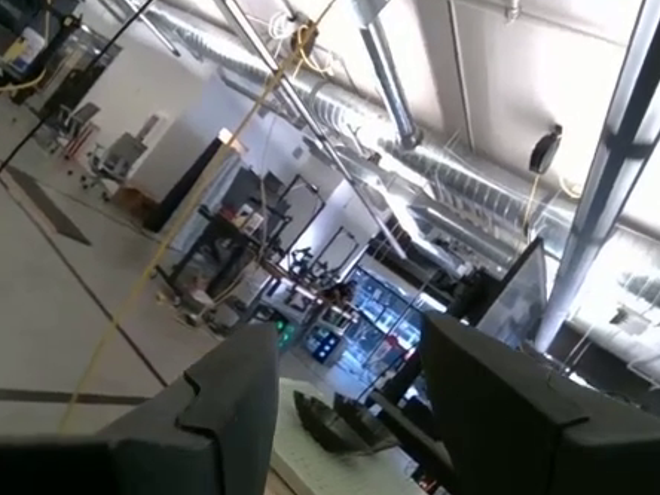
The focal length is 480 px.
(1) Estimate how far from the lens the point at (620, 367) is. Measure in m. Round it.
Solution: around 4.9 m
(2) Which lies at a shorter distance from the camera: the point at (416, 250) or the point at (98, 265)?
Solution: the point at (98, 265)
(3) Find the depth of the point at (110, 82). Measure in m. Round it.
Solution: around 5.1 m
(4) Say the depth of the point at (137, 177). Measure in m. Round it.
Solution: around 5.2 m
